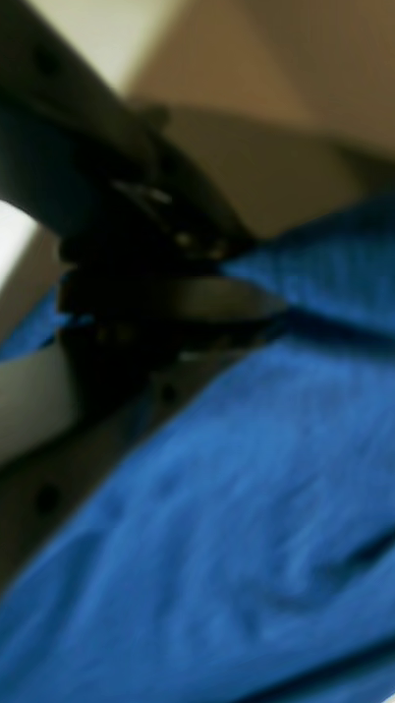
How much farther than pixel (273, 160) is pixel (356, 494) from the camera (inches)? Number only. 3.0
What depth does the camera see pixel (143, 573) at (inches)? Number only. 9.9
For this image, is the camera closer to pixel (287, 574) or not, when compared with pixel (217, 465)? Nope
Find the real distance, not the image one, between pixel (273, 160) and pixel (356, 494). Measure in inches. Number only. 5.8
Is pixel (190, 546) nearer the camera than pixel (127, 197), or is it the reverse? pixel (127, 197)
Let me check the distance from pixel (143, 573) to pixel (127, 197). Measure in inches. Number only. 8.3
